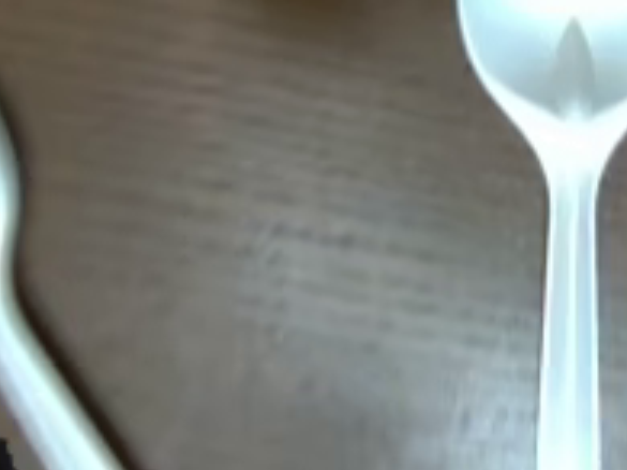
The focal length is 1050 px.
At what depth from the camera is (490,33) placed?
0.524 ft

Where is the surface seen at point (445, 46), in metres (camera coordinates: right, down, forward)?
(0.022, -0.031, 0.170)

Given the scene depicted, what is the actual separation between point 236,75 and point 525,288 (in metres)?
0.06

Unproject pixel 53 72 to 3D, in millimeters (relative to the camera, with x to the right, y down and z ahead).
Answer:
(-43, -28, 183)

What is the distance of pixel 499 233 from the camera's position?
18.0cm

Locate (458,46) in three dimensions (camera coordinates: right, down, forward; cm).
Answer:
(2.4, -3.1, 17.0)

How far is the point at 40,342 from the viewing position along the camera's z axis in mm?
202

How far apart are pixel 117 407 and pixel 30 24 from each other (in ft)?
0.23

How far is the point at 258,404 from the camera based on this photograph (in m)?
0.20

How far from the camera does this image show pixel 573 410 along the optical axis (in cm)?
18.9

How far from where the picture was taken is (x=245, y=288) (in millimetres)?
192

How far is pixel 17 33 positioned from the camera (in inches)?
7.15

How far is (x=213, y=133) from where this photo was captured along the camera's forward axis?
0.598 ft

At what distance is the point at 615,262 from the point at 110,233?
0.09 metres

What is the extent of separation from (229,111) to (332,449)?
0.217 feet

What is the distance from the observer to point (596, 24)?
155 mm
